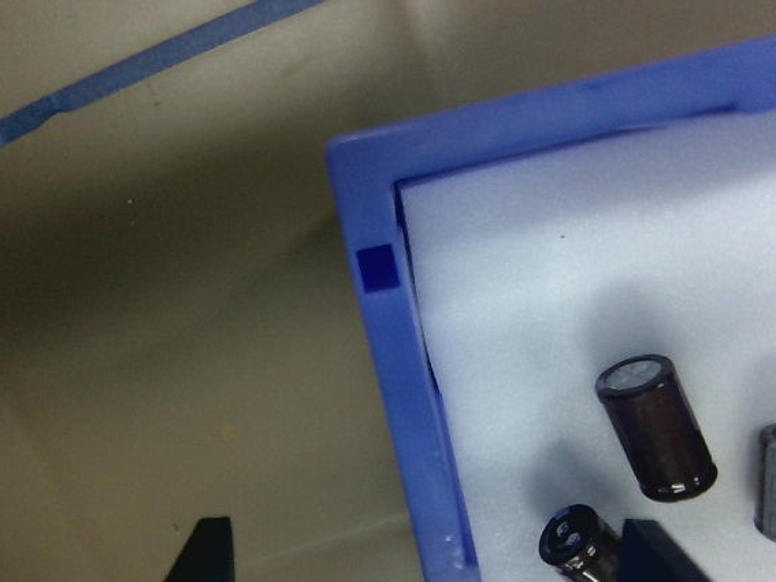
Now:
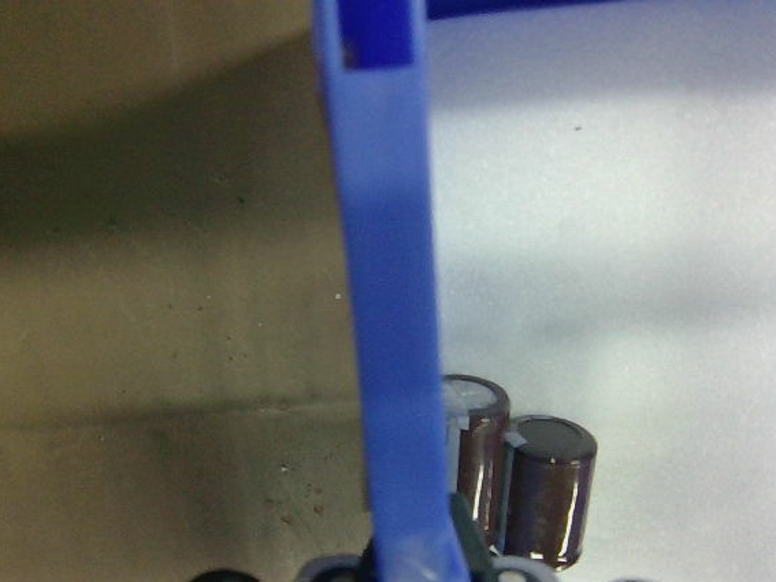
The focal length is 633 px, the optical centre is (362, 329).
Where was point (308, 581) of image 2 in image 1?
on the gripper
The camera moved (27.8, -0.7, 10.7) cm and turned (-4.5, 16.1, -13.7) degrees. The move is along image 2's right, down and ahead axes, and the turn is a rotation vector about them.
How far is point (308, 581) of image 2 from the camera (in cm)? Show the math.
Match in image 1: it moves with the camera, so can't triangulate
Depth ≈ 11.5 cm
